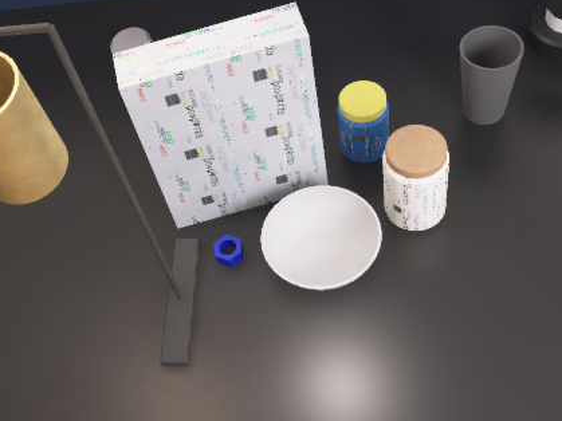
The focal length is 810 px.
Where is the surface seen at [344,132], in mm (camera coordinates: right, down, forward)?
(76, -95, 984)

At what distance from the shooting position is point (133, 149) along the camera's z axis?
1081 millimetres

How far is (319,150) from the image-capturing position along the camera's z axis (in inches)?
37.25

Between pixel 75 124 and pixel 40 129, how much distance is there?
1.687 feet

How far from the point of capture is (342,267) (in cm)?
94.1

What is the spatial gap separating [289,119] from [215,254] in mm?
187

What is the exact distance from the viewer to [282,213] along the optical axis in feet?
3.155

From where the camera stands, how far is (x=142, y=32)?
1009 millimetres

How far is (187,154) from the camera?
0.891m

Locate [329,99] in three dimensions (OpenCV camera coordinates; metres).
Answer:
(0.064, -0.149, 1.086)

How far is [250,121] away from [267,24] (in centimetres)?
11.4

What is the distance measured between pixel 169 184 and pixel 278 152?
0.428 feet

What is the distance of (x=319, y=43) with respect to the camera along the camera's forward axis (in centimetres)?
114.5

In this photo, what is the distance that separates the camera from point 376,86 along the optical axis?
0.964 m
